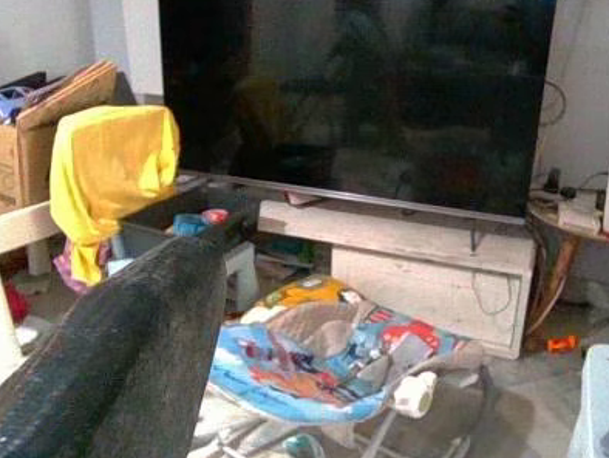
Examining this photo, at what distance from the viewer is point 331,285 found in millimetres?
1553

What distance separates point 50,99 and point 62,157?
17.6 cm

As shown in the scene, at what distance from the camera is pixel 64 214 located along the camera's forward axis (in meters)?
1.429

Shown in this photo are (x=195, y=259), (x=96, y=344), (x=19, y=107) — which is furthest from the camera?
(x=19, y=107)

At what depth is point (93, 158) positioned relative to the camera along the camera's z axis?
1.457 metres

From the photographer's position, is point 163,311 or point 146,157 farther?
point 146,157

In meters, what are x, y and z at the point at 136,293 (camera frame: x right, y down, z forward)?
(-0.020, 0.008, 0.078)

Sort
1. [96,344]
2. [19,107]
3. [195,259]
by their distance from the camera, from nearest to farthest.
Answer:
[96,344] < [195,259] < [19,107]

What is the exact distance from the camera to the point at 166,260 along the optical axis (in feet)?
0.294

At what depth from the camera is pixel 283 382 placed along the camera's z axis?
106.8 centimetres

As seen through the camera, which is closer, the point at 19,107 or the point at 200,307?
the point at 200,307

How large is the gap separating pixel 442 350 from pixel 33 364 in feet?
4.074

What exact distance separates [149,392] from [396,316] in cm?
134.1

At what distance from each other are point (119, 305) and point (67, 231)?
1.460 m

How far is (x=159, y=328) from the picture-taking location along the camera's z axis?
0.075 m

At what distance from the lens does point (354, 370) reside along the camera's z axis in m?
1.270

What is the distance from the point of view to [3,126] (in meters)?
1.476

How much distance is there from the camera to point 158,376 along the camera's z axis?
7.4 cm

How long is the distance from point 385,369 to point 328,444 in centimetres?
18.9

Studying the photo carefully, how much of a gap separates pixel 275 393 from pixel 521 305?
74.7 cm

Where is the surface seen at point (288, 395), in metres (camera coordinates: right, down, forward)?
(-0.022, 0.252, 0.958)

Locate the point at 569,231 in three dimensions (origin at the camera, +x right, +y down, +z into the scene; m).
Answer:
(0.632, 0.006, 1.428)
